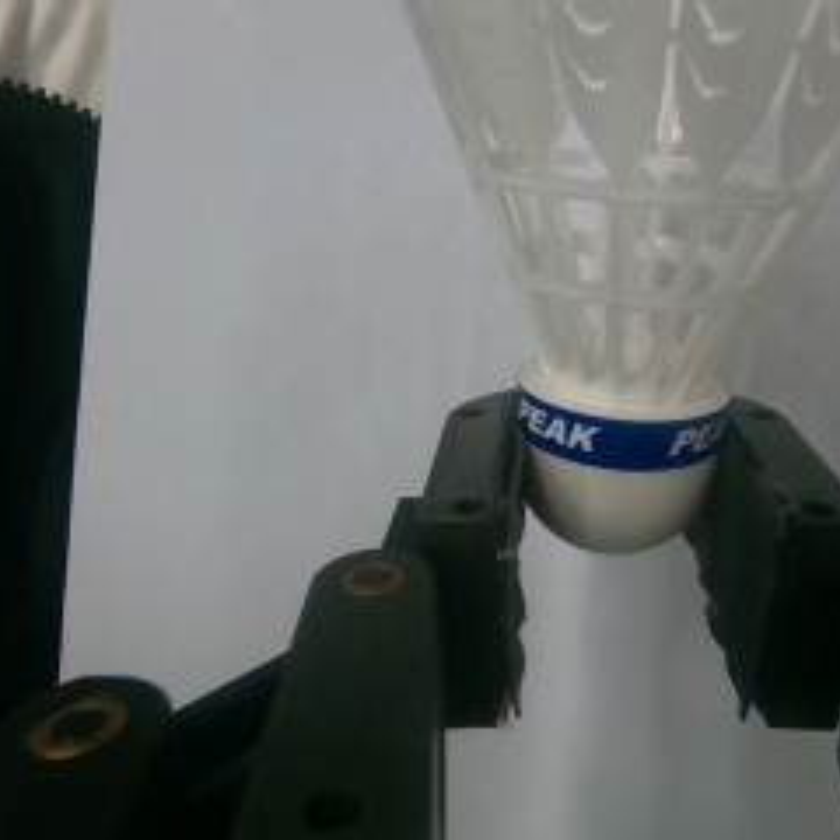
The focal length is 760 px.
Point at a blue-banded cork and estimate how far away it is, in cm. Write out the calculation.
Location: (614, 460)
Endpoints: (535, 453), (709, 471)
Apparent span = sqrt((709 - 535)^2 + (471 - 453)^2) = 175 px
Real span: about 1.7 cm
Depth = focal length * real span / apparent span = 760 * 1.7 / 175 = 7.4 cm
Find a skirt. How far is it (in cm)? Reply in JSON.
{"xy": [670, 194], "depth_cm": 5.6}
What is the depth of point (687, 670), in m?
0.163
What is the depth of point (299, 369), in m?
0.170
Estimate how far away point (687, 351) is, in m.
0.066
